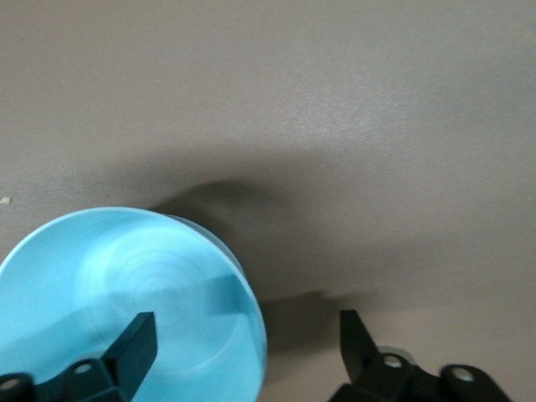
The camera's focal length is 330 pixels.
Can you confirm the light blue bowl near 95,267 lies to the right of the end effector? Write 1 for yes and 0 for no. 0
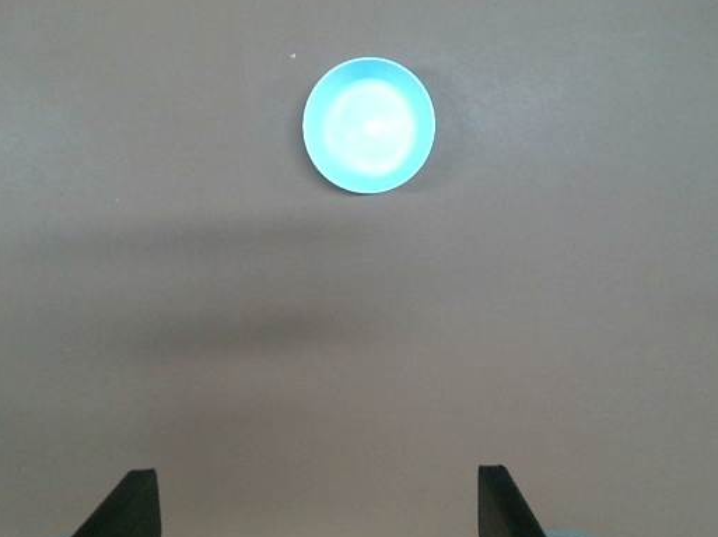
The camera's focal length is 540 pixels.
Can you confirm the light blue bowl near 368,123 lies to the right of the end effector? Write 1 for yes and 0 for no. 1
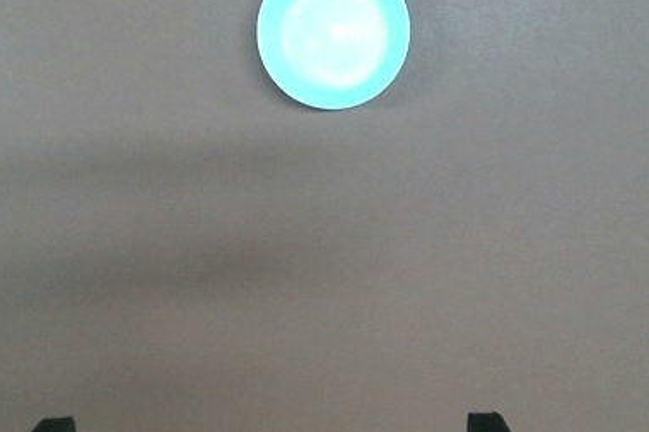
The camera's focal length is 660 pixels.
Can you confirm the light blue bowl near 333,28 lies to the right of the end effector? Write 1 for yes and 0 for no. 1
